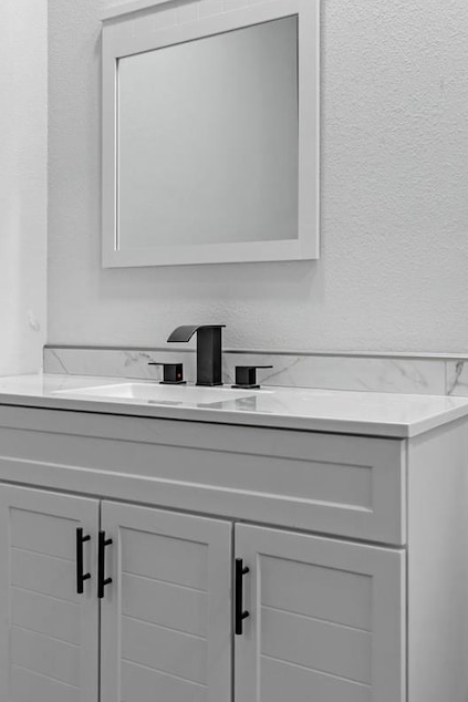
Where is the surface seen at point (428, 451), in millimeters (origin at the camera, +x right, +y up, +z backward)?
(315, -162, -1299)

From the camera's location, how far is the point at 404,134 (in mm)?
1646

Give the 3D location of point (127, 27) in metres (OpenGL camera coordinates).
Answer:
(-0.28, 0.84, -2.00)

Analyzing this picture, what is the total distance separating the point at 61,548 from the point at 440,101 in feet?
3.87

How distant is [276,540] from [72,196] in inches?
48.5

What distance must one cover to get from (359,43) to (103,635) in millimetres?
1320

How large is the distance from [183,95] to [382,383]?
0.86m

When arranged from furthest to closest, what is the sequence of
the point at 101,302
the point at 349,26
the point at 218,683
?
the point at 101,302 > the point at 349,26 > the point at 218,683

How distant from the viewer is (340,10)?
171 cm

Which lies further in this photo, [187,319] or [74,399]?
[187,319]

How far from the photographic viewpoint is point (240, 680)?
4.39 ft

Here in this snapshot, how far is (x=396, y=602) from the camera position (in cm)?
119

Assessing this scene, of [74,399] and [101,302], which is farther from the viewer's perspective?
[101,302]

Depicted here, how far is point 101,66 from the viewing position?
2.07m

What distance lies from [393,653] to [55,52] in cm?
176

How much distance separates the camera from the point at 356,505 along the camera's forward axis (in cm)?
122

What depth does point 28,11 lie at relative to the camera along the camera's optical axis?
2104mm

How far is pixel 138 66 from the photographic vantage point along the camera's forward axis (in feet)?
6.57

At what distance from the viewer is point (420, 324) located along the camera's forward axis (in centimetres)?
165

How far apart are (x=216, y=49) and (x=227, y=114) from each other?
0.17m

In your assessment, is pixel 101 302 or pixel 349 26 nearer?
pixel 349 26

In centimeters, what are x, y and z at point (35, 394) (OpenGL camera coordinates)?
(-41, -9, -160)

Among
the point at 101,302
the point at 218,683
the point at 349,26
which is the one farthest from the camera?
the point at 101,302
